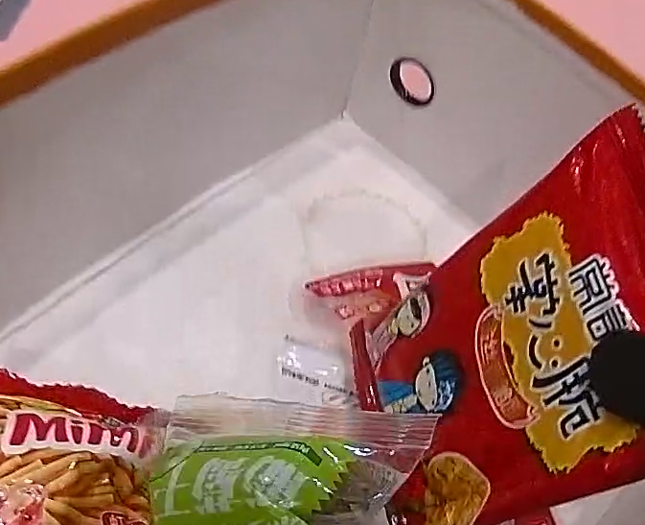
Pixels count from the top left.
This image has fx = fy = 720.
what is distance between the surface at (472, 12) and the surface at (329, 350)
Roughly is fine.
approximately 141 millimeters
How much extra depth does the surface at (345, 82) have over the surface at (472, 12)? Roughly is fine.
approximately 61 millimeters
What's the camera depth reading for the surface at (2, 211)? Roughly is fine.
approximately 210 millimeters
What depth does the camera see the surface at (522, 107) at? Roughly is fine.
approximately 270 millimeters
